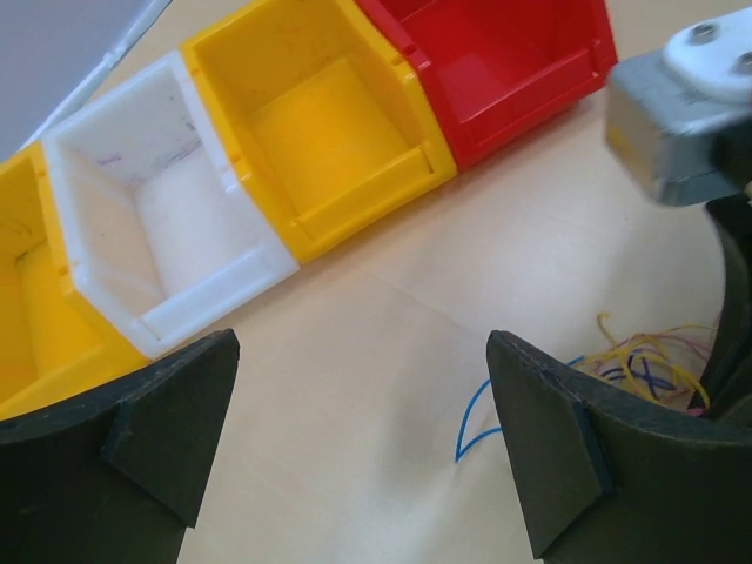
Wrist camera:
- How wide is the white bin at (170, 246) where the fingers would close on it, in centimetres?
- around 11.8 cm
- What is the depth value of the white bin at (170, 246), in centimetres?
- around 36.6 cm
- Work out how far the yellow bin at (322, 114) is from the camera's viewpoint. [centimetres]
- around 37.2 cm
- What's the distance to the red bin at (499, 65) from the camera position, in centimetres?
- around 34.8 cm
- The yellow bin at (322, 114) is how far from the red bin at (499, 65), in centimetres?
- around 14.3 cm
